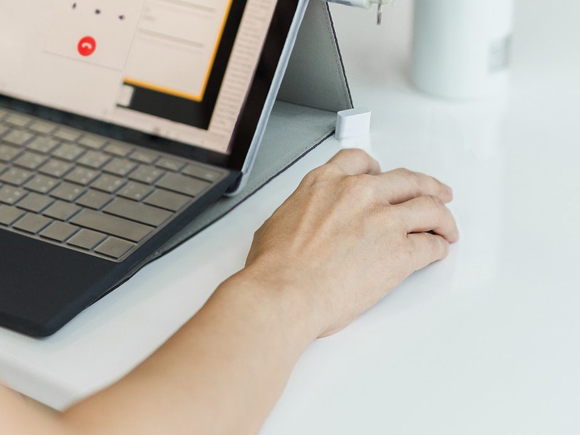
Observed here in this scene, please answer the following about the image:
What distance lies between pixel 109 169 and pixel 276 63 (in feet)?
0.47

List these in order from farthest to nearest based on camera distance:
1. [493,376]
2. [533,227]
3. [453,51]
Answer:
[453,51]
[533,227]
[493,376]

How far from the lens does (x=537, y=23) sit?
1.11 meters

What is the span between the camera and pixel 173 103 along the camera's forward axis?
0.85 meters

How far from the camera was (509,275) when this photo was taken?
0.75 metres

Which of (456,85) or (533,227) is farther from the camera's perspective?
(456,85)

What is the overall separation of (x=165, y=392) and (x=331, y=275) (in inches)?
6.5

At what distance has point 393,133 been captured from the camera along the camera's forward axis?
0.94m

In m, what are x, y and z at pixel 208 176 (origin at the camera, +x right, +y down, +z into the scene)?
(-0.06, -0.03, 0.82)

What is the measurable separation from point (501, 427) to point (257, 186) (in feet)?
0.98

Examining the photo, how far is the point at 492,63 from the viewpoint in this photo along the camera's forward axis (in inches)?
38.5

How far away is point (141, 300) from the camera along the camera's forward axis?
0.74 metres

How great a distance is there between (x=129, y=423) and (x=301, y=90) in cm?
46

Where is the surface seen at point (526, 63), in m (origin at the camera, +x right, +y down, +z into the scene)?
(0.21, -0.14, 1.04)

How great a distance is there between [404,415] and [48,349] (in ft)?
0.72

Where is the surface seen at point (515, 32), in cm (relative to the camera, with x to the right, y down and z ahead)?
(22, -18, 110)

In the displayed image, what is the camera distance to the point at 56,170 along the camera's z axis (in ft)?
2.73

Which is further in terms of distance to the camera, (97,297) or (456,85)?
(456,85)

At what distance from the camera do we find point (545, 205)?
832 mm

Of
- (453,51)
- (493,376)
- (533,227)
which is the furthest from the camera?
(453,51)

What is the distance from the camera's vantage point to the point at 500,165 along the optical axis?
89cm

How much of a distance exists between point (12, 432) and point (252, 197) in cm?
40
